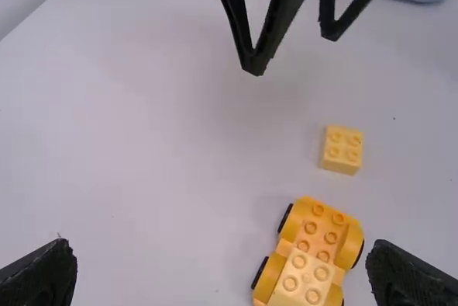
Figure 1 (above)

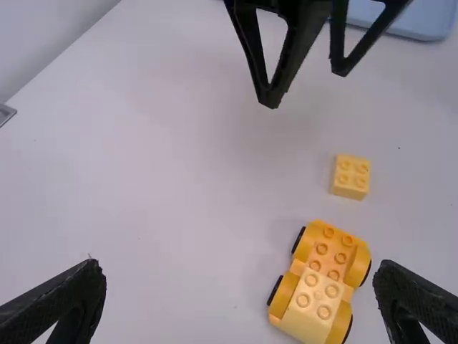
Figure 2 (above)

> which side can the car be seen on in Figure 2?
right
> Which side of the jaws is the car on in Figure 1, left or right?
right
